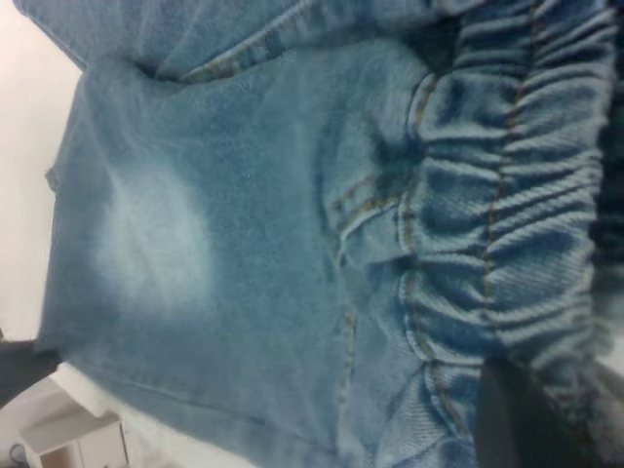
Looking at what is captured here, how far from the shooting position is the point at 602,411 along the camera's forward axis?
11.0 cm

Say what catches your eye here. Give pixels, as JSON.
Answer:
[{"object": "waistband", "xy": [507, 195]}]

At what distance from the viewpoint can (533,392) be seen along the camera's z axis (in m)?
0.107

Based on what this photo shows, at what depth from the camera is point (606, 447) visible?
0.357ft

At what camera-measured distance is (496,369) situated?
117mm

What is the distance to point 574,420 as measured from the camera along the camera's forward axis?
0.118 m

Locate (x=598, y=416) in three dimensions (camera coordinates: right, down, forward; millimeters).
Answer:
(54, 33, 111)

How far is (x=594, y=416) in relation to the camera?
113 millimetres

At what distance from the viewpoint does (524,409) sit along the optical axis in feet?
0.331

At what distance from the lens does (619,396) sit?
4.19 inches

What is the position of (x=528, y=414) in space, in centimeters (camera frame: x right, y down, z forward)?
(3.7, 2.9, 9.9)
